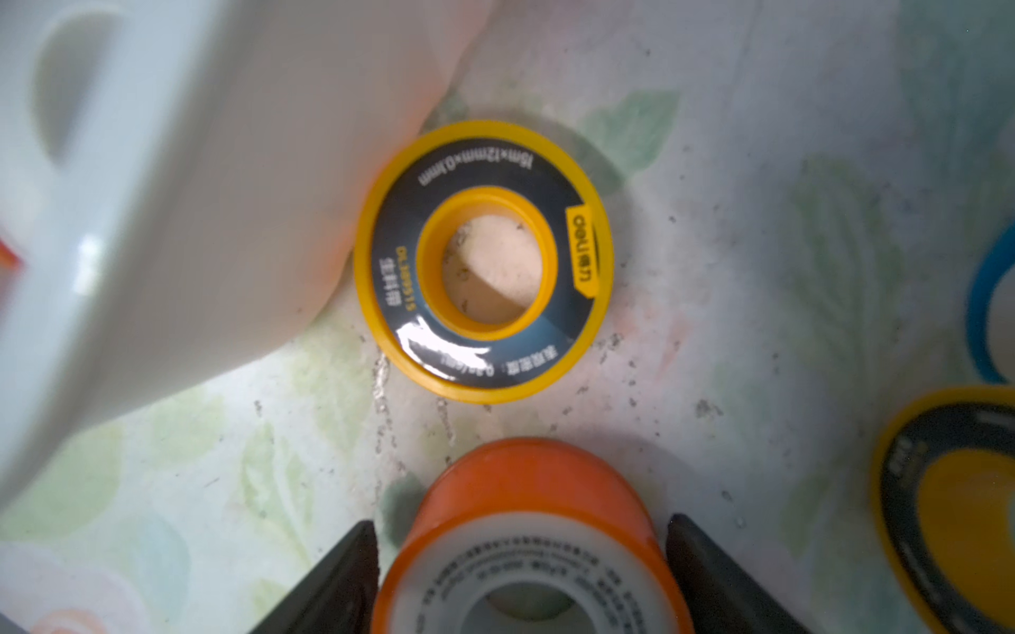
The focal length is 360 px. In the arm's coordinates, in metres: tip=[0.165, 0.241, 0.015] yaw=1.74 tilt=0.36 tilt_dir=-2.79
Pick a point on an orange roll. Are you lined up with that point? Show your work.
Orange roll: at (527, 494)
Going straight down, the gripper lands at: (513, 531)
Offset right in the picture ≈ 0.004 m
Offset up in the picture ≈ 0.020 m
Picture right, in the arm's axes = (cos(yaw), sin(yaw)) = (cos(1.74), sin(1.74)) = (-0.168, 0.986)
Picture up, in the arm's axes = (-sin(yaw), cos(yaw)) = (-0.986, -0.168)
Move = offset right × picture right + offset up × picture up = 0.004 × (-0.168, 0.986) + 0.020 × (-0.986, -0.168) = (-0.020, 0.001) m
New position = tip + move = (0.165, 0.241) + (-0.020, 0.001) = (0.145, 0.242) m
Length of the move = √((-0.020)² + 0.001²) = 0.02002 m
Lined up (within 0.02 m)? 0.02002 ≥ 0.02, so no
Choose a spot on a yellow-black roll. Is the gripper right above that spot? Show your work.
Yellow-black roll: at (395, 275)
Going straight down, the gripper lands at: (513, 531)
Offset right in the picture ≈ -0.025 m
Offset up in the picture ≈ 0.062 m
Picture right, in the arm's axes = (cos(yaw), sin(yaw)) = (cos(1.74), sin(1.74)) = (-0.168, 0.986)
Picture up, in the arm's axes = (-sin(yaw), cos(yaw)) = (-0.986, -0.168)
Move = offset right × picture right + offset up × picture up = -0.025 × (-0.168, 0.986) + 0.062 × (-0.986, -0.168) = (-0.057, -0.035) m
New position = tip + move = (0.165, 0.241) + (-0.057, -0.035) = (0.108, 0.206) m
Length of the move = √((-0.057)² + (-0.035)²) = 0.067 m
Lined up (within 0.02 m)? 0.067 ≥ 0.02, so no
